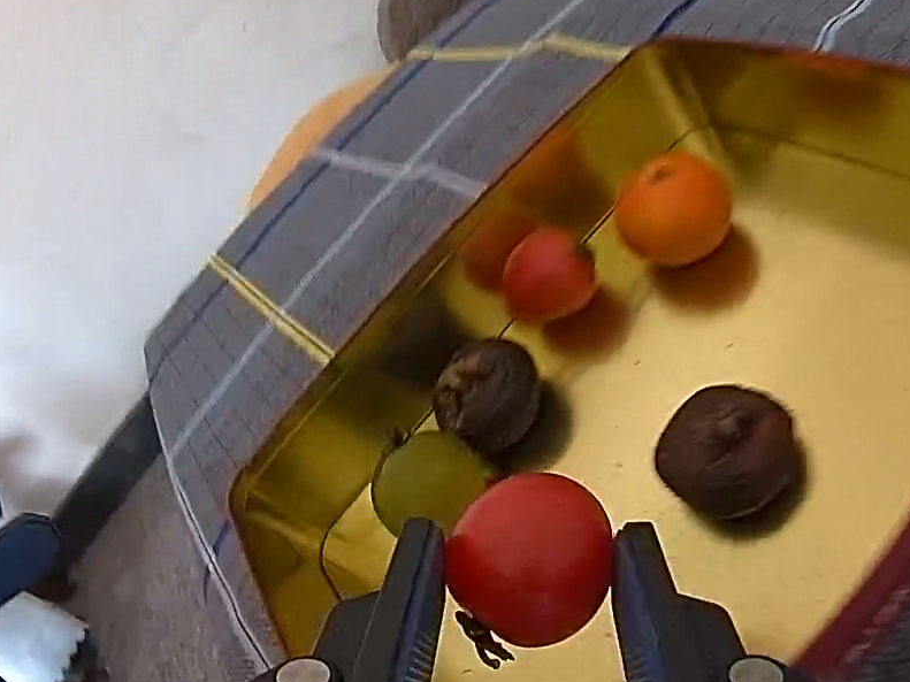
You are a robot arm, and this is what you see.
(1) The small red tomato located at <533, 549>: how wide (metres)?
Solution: about 0.028 m
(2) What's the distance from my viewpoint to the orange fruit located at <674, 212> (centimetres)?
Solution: about 22.1 cm
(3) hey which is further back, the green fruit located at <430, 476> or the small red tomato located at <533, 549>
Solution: the green fruit
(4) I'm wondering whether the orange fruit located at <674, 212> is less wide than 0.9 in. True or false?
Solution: false
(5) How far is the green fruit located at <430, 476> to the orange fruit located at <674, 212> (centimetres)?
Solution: about 11.3 cm
